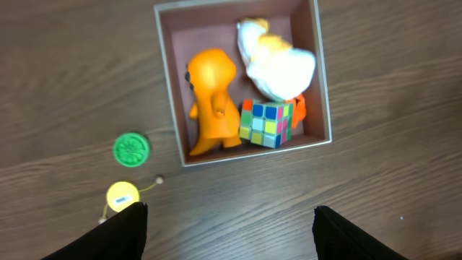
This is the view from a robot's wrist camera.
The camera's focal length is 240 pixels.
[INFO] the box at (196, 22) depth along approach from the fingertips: 296 millimeters
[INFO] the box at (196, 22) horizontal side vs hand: left
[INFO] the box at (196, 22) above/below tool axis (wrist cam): 64 millimeters up
